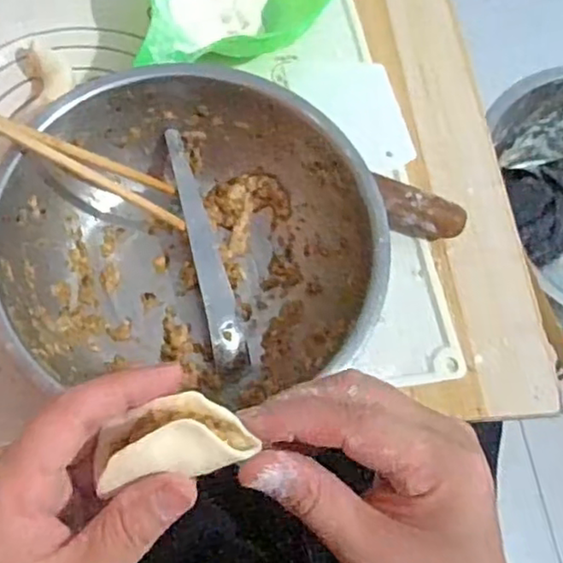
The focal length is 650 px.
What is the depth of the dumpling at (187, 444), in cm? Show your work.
Endpoints: (94, 484), (259, 439)
True size ≈ 6.2 cm
Apparent size = √((259 - 94)² + (484 - 439)²) = 171 px
Depth = focal length · true size / apparent size = 650 · 6.2 / 171 = 23.6 cm
